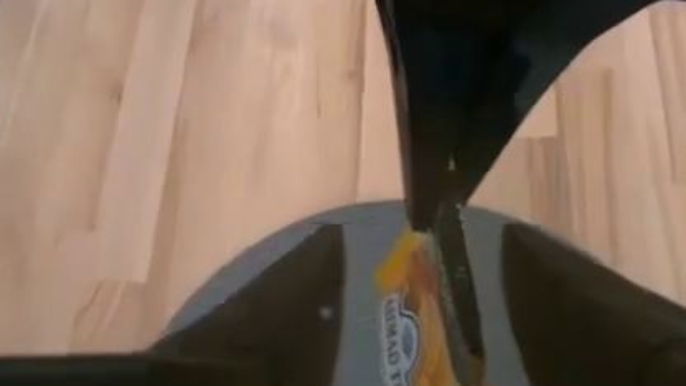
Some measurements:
Input: Find the depth of pixel <558, 202>. Measure in cm. Number only.
Output: 34
Input: In this picture, how far from the camera is pixel <408, 276> (cm)? Number only.
Output: 15
Input: Under 98cm from the camera, pixel <355, 23>?
Output: Yes.
Input: At what distance from the camera does pixel <28, 182> appear (cm)? Number only.
Output: 40
Input: Relative to pixel <317, 325>, how far back does pixel <215, 248> sit (cm)? Number only.
Output: 29
Input: I'd like the distance from the camera to pixel <586, 134>. Measure in cm. Number only.
Output: 35
Input: Report the point-to-point distance between pixel <28, 182> and pixel <558, 202>. Measure in cm. Number only.
Output: 37
Input: How far is it from pixel <408, 276> over to pixel <215, 248> (cm)? Number only.
Output: 24
